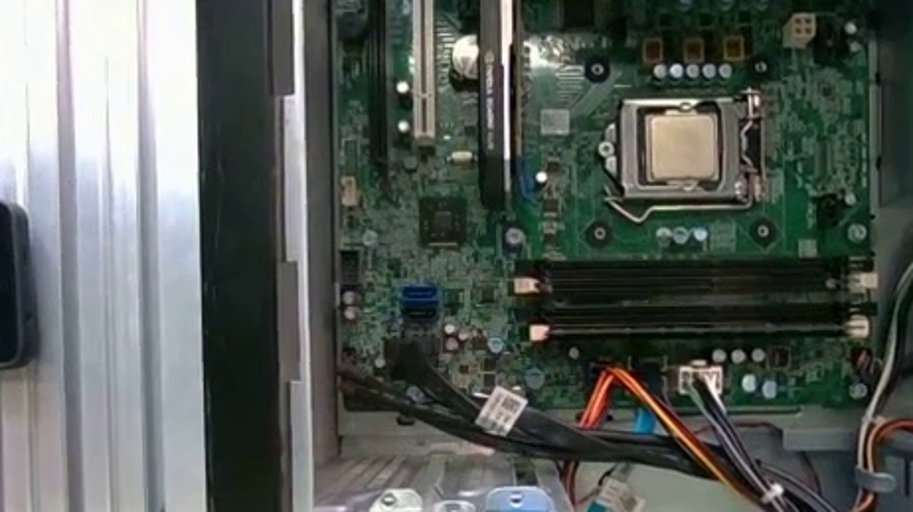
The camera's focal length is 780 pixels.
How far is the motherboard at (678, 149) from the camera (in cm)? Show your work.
True size ~ 24.4 cm
Edge pixels: (336, 149), (870, 149)
Apparent size = 870 - 336 = 534 px
Depth = focal length * true size / apparent size = 780 * 24.4 / 534 = 35.6 cm
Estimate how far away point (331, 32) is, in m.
0.36
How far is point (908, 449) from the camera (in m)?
0.32
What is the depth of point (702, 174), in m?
0.35
